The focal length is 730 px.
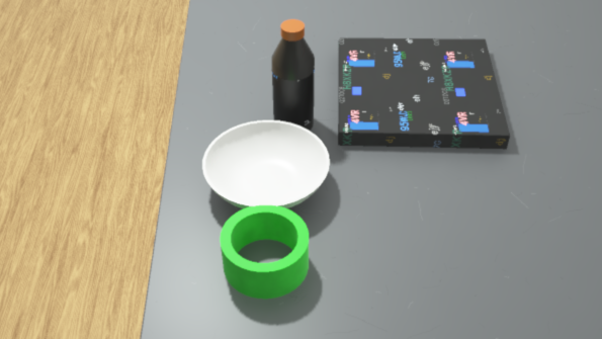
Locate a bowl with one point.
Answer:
(266, 164)

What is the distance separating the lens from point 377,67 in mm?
1086

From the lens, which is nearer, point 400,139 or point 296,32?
point 296,32

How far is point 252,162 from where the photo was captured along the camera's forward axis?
0.97 metres

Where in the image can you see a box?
[419, 94]

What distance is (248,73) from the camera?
3.671ft

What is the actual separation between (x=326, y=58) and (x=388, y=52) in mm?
98

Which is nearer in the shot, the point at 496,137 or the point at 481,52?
the point at 496,137

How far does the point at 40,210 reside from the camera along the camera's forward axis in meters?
1.99

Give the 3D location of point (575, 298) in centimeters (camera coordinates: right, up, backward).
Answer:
(30.0, -14.1, -81.5)

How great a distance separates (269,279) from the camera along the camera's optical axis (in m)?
0.79

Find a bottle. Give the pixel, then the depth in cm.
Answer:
(293,77), 94.3 cm

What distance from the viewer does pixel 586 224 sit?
0.89 meters

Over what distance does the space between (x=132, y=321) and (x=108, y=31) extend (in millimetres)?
1295

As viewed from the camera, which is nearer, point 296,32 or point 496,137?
point 296,32

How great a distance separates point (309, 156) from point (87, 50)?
1.82m

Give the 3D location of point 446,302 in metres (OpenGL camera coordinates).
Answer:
(0.160, -0.146, -0.810)

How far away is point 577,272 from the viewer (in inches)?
33.08

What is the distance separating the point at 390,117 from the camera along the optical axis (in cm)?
100.1

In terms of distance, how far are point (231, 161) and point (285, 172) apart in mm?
73
